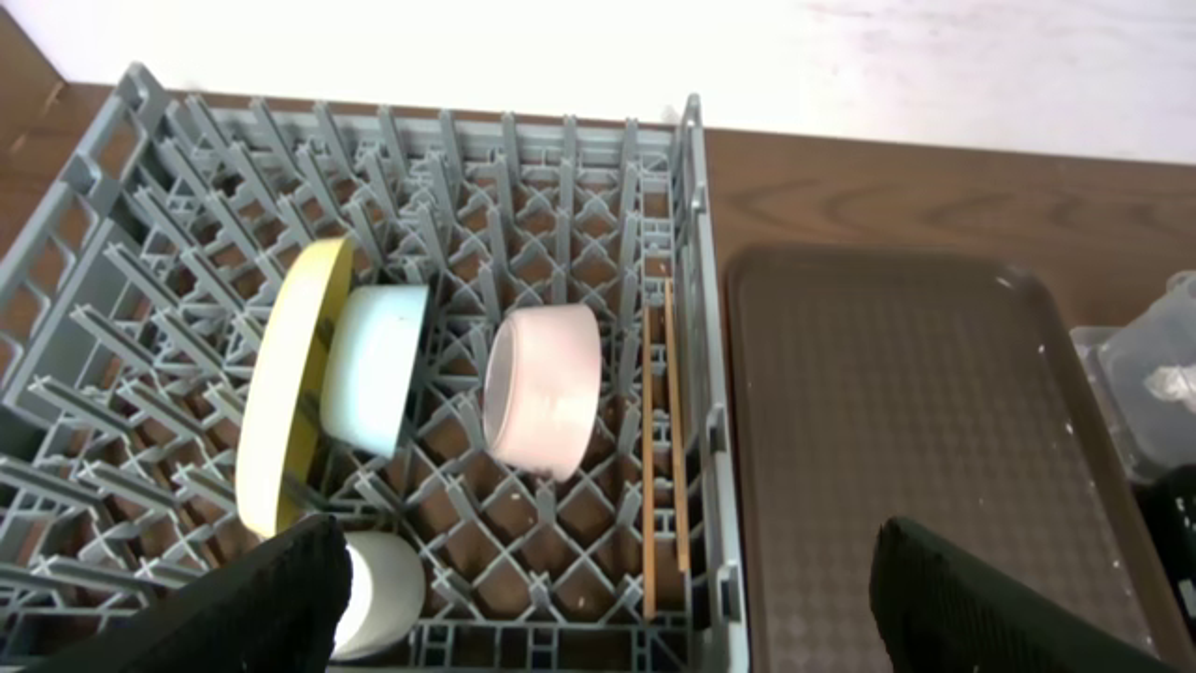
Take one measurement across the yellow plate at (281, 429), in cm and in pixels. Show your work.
Actual span ≈ 15.4 cm
Opposite edges: (258, 532), (319, 242)
Apparent span = √((319 - 258)² + (532 - 242)²) = 296 px
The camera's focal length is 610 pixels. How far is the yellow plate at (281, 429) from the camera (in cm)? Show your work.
Depth = focal length · actual span / apparent span = 610 · 15.4 / 296 = 31.7 cm
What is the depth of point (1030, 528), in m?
0.451
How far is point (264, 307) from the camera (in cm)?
49.2
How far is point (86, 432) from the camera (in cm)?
44.3
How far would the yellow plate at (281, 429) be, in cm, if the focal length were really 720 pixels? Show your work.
Depth = focal length · actual span / apparent span = 720 · 15.4 / 296 = 37.5 cm
